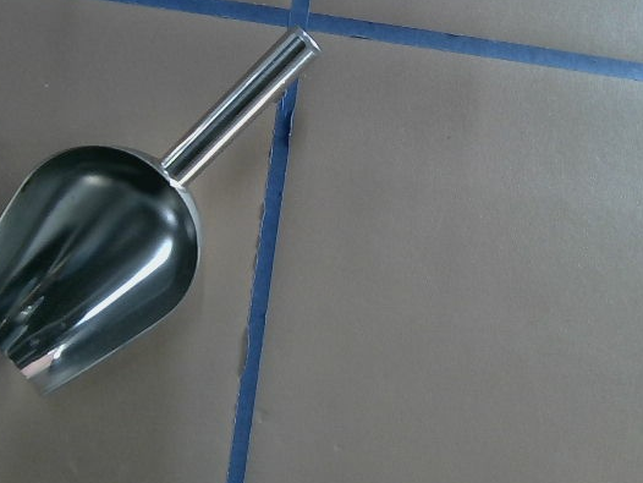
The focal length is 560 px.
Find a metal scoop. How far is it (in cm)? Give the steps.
Pixel: (87, 264)
Edges: (3, 351), (292, 30)
Apparent size = sqrt((292 - 3)^2 + (351 - 30)^2) = 432 px
Actual size: about 23.1 cm
Distance = focal length * actual size / apparent size = 560 * 23.1 / 432 = 29.9 cm
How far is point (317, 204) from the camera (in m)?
0.32
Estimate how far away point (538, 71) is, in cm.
32.6
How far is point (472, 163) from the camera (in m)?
0.33
